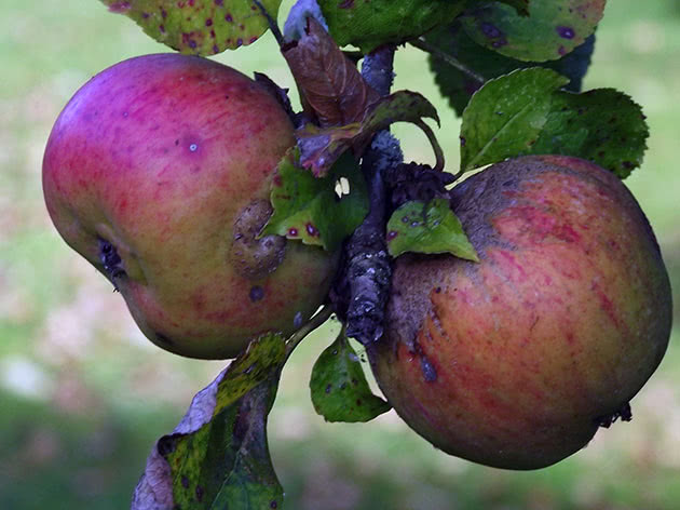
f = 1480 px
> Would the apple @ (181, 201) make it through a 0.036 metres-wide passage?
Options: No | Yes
No
